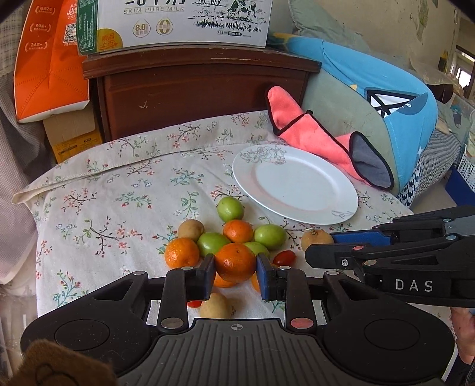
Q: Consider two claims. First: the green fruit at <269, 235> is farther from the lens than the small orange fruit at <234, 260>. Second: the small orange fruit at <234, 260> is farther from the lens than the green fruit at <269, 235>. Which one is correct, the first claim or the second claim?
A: the first claim
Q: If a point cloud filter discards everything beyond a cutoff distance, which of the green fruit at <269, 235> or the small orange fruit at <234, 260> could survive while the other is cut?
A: the small orange fruit
